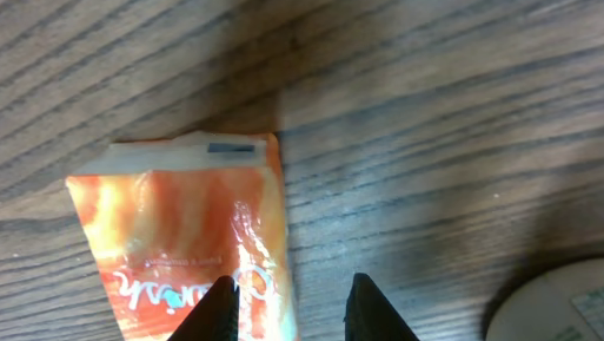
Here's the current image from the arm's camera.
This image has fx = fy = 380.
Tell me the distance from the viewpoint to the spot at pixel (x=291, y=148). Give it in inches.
Roughly 4in
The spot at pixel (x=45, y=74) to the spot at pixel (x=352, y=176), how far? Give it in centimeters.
Roughly 9cm
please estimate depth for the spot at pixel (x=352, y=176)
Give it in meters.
Roughly 0.11m
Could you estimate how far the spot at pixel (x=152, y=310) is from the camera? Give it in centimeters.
Roughly 10cm
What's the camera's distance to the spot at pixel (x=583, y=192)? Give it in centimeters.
Roughly 11cm
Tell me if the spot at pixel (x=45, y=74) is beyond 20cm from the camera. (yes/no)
No
